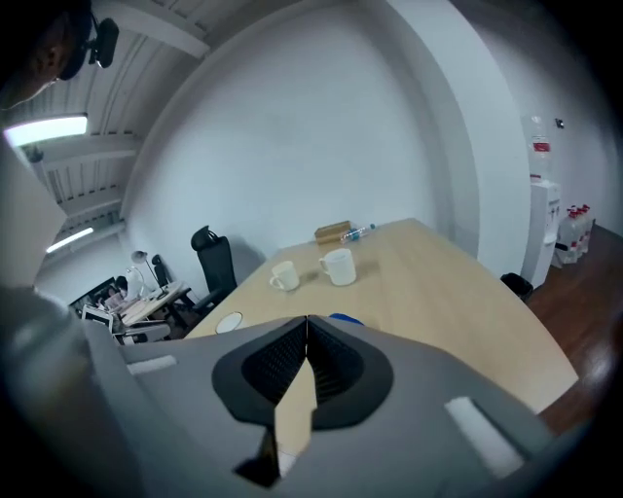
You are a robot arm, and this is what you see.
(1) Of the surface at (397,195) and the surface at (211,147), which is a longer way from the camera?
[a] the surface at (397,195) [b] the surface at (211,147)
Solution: b
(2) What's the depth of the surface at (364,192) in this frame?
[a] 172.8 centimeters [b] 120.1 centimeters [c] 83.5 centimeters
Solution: c
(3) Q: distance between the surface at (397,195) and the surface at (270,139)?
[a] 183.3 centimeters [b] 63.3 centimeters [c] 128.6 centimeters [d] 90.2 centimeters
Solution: d
